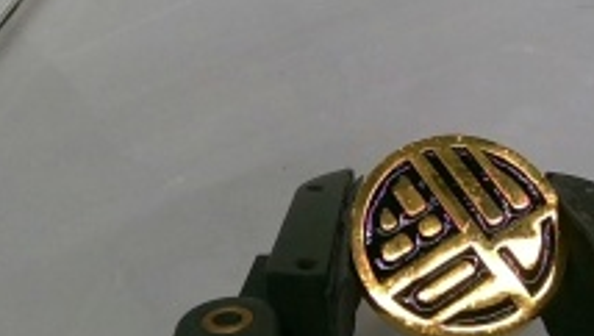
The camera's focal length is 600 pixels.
Prompt: Work out how far the spot at pixel (56,320) is from the round gold knob located at (456,237). [centimeters] Tell me briefly.
Response: About 9.4 cm apart.

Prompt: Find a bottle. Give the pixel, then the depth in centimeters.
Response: I can't find the bottle in this picture.

Prompt: What's the depth of the spot at pixel (464,329) in this frame, in centimeters? Tell me briefly.
Response: Maybe 7.8 cm.

